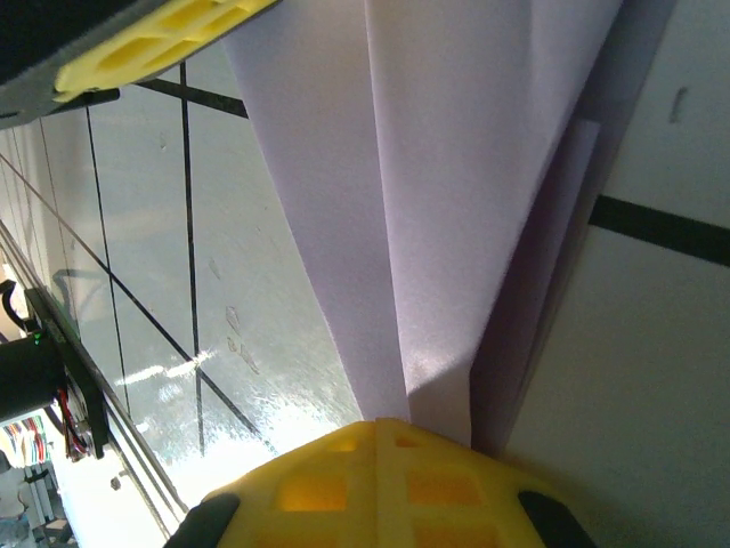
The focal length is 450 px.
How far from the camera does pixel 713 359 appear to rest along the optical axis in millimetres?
53

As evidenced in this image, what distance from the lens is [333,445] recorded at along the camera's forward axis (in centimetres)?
7.9

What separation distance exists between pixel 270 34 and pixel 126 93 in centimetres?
9.5

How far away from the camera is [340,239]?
95 millimetres

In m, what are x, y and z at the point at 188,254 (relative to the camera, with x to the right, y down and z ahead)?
(-0.061, -0.009, 0.156)

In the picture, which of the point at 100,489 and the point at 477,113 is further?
the point at 100,489

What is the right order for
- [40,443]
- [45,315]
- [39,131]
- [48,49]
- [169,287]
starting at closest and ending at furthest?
[48,49], [169,287], [39,131], [45,315], [40,443]

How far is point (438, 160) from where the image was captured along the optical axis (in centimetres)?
7.2

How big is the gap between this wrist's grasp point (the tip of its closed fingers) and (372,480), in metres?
0.027

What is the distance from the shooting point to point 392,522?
5.7cm

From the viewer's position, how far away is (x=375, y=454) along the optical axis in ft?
0.245

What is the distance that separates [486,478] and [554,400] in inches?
0.63

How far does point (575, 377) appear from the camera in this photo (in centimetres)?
6.6

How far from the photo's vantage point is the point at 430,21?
66 mm

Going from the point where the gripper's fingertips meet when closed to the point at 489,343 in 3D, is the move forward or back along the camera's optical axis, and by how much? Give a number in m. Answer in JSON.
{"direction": "back", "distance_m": 0.018}

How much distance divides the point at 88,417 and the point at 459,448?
34.8 cm

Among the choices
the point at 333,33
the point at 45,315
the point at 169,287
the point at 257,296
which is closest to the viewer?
the point at 333,33

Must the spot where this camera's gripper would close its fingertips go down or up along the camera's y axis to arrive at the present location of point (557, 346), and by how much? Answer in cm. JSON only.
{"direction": "up", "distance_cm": 2.4}

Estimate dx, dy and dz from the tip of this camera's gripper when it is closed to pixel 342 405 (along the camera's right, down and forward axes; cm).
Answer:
(-0.7, -0.3, 1.8)

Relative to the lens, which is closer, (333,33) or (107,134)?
(333,33)

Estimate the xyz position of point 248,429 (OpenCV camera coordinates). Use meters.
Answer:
(-0.040, 0.052, 0.154)

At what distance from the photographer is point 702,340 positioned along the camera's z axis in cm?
5.3

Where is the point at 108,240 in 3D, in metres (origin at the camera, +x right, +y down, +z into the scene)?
(-0.127, -0.019, 0.223)

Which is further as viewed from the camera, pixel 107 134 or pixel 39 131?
pixel 39 131

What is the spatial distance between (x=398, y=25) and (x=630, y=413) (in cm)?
6.7

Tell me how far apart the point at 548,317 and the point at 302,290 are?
6.1 cm
